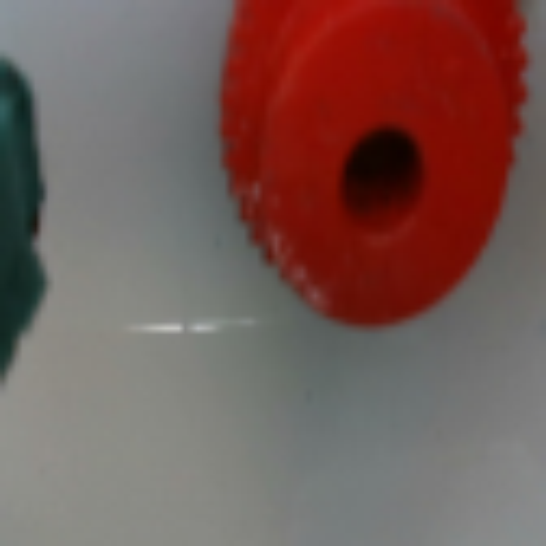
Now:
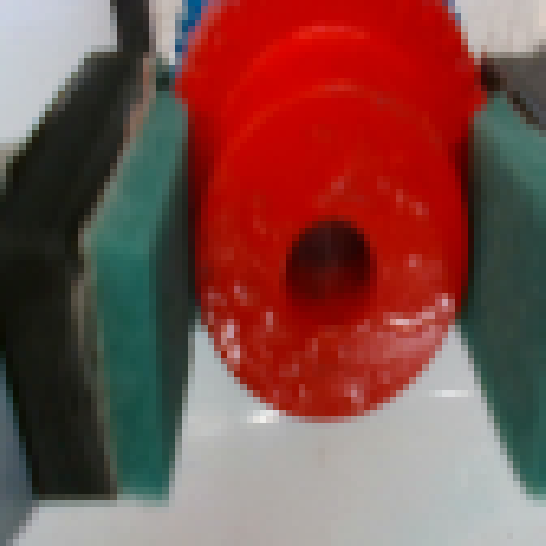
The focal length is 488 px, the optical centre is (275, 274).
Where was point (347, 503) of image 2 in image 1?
out of view
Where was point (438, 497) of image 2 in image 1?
out of view
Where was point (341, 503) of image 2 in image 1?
out of view
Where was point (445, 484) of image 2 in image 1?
out of view
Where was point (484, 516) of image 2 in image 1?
out of view
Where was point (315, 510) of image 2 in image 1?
out of view
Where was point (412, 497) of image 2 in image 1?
out of view
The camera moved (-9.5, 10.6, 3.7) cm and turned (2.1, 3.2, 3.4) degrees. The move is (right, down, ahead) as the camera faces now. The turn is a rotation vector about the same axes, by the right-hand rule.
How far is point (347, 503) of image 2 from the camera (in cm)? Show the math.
Same point in image 1: out of view, so can't triangulate
Estimated depth ≈ 41.3 cm
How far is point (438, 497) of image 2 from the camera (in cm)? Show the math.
Same point in image 1: out of view, so can't triangulate
Estimated depth ≈ 40.9 cm
